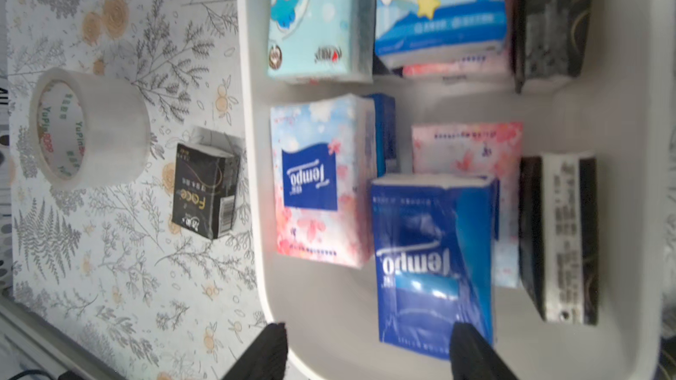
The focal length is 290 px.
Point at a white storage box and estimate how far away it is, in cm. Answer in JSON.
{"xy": [333, 293], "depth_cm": 18.2}
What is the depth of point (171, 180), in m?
0.27
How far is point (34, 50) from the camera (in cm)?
33.7
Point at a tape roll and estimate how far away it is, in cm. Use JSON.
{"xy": [88, 111], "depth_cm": 23.5}
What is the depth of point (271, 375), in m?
0.08
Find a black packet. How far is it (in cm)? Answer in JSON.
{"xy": [206, 167], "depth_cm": 22.0}
